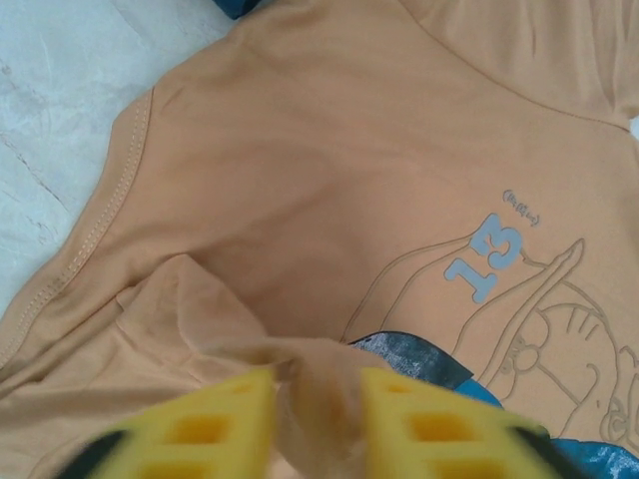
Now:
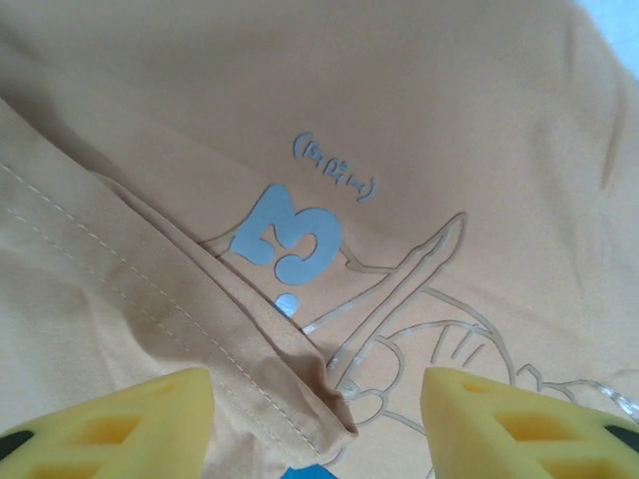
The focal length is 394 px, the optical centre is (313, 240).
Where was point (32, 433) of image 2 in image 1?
on the gripper
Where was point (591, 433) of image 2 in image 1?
on the gripper
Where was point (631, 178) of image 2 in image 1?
out of view
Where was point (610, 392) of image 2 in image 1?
out of view
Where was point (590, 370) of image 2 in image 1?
out of view
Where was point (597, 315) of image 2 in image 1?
out of view
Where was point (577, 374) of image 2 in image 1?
out of view
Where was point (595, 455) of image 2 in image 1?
on the gripper
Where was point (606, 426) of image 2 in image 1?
on the gripper
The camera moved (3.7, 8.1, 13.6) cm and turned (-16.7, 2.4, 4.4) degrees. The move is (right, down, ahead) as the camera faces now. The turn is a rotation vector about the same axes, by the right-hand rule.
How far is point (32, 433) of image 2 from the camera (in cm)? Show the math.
Same point in image 1: it moves with the camera, so can't triangulate
Depth ≈ 6.3 cm
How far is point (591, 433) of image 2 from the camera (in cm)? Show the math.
Same point in image 1: it moves with the camera, so can't triangulate
Depth ≈ 6.1 cm
